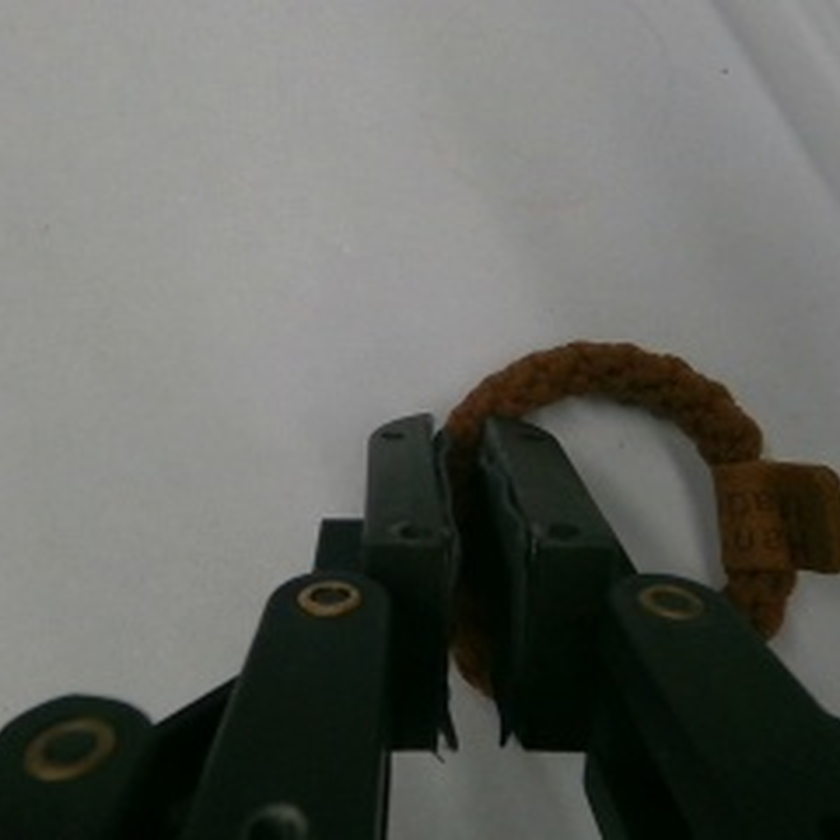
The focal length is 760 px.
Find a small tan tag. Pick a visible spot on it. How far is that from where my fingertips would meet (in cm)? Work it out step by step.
Where the fingertips would meet: at (437, 464), depth: about 11.2 cm
Small tan tag: at (782, 502), depth: about 10.0 cm
Forward = object depth - fingertip depth = 10.0 - 11.2 = -1.2 cm
Right of the fingertips: about 4.4 cm
Down from the fingertips: about 0.4 cm
Distance = sqrt(forward^2 + right^2 + down^2) = sqrt((-1.2)^2 + 4.4^2 + 0.4^2) = 4.6 cm
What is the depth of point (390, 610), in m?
0.066
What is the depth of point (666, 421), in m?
0.112
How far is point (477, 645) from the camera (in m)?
0.086
